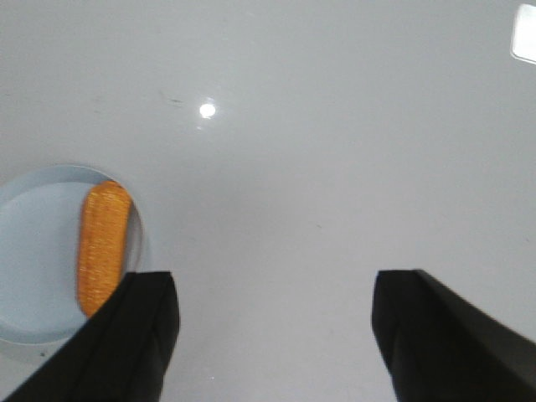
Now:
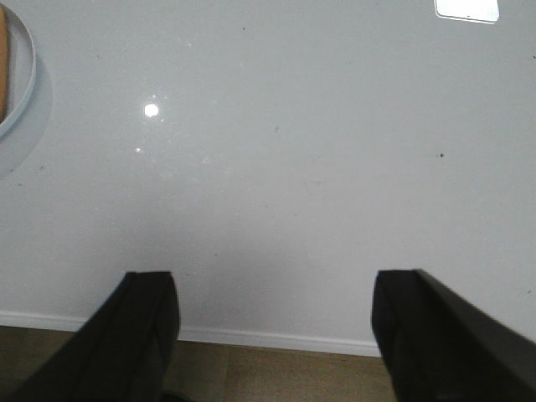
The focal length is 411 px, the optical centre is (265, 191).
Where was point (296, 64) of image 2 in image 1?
[362, 275]
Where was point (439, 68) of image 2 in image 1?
[493, 299]
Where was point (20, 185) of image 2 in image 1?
hidden
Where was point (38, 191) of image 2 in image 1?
hidden
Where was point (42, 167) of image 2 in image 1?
hidden
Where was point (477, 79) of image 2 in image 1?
[526, 317]
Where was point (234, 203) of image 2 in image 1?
out of view
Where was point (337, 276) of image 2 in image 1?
out of view
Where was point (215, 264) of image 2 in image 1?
out of view
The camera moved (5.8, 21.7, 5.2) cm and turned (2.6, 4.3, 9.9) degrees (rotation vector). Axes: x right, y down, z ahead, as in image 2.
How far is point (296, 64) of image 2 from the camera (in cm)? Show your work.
Match in image 1: (362, 275)
Lens distortion: small
With the camera's turn undone = (362, 275) rotated by (-2.6, -4.3, -9.9) degrees = (345, 278)
Shift in y = 278 − 64 = 214 px
Pixels from centre = 278 − 191 = 87 px
Depth = (focal length × move down − pixels from centre × move ahead) ÷ shift = (411 × 21.7 − 87 × 5.2) ÷ 214 = (8918.7 − 452.4) ÷ 214 = 8466.3 ÷ 214 = 39.6 cm
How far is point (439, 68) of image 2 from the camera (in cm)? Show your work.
Match in image 1: (493, 299)
Lens distortion: small
With the camera's turn undone = (493, 299) rotated by (-2.6, -4.3, -9.9) degrees = (473, 277)
Shift in y = 277 − 68 = 209 px
Pixels from centre = 277 − 191 = 86 px
Depth = (focal length × move down − pixels from centre × move ahead) ÷ shift = (411 × 21.7 − 86 × 5.2) ÷ 209 = (8918.7 − 447.2) ÷ 209 = 8471.5 ÷ 209 = 40.5 cm
